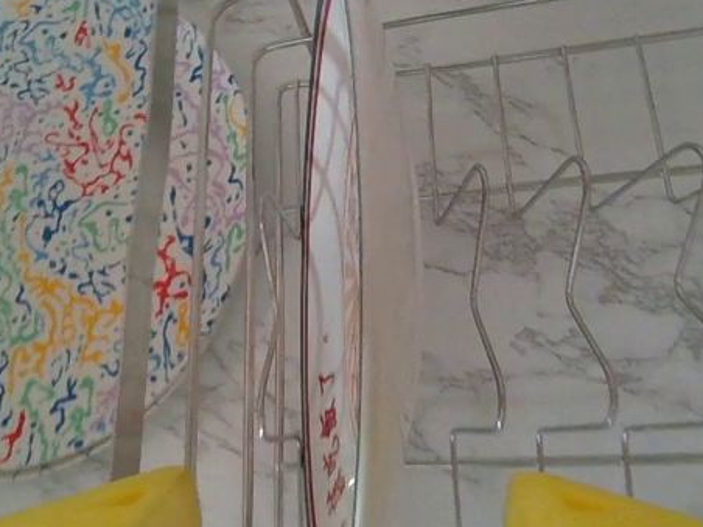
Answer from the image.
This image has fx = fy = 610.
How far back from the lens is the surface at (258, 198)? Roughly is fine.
30 centimeters.
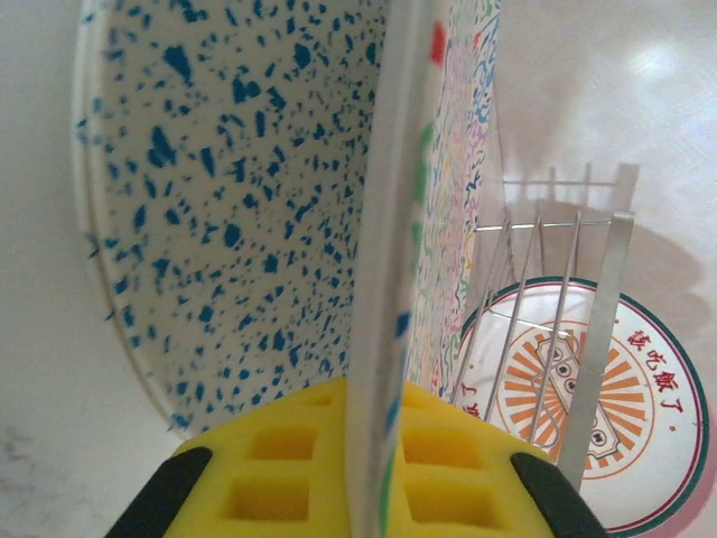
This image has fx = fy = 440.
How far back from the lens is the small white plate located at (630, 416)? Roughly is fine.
31 centimeters.
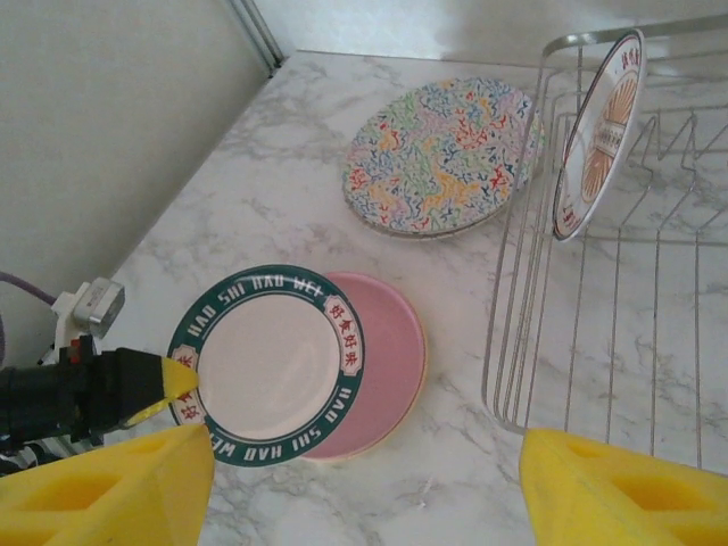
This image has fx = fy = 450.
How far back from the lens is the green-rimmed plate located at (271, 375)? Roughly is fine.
40 centimeters.
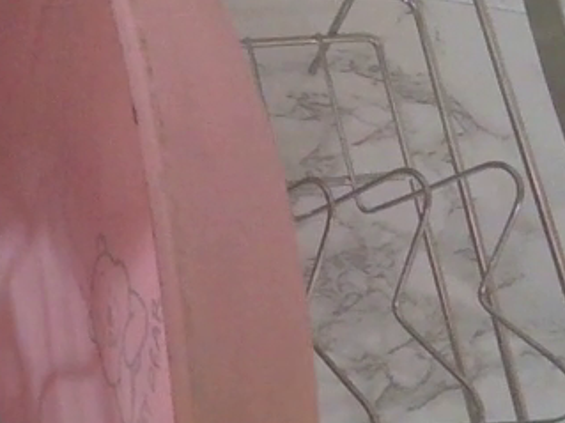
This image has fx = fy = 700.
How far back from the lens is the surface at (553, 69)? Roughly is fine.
22 centimeters.
